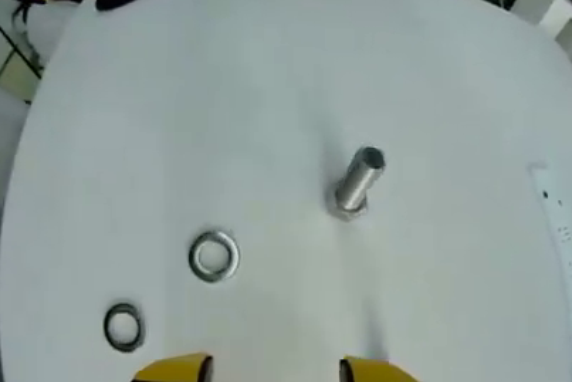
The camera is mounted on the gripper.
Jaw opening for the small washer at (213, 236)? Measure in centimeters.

It measures about 3.4cm.

